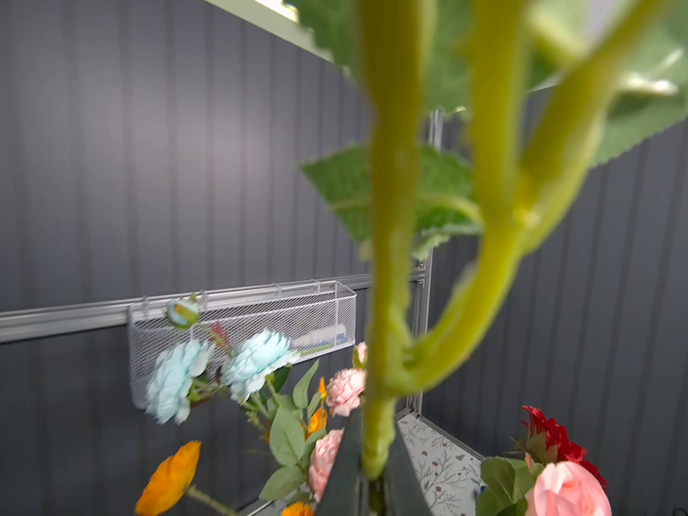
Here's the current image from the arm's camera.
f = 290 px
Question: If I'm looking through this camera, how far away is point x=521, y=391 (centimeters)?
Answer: I'd estimate 74.1 cm.

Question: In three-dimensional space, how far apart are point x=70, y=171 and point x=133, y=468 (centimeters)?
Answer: Best guess: 46.7 cm.

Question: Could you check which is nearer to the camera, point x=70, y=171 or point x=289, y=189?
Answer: Point x=70, y=171 is nearer.

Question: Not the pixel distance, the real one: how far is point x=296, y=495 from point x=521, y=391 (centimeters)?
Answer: About 69.3 cm.

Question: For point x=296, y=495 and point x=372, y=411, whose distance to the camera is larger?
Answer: Point x=296, y=495 lies farther out.

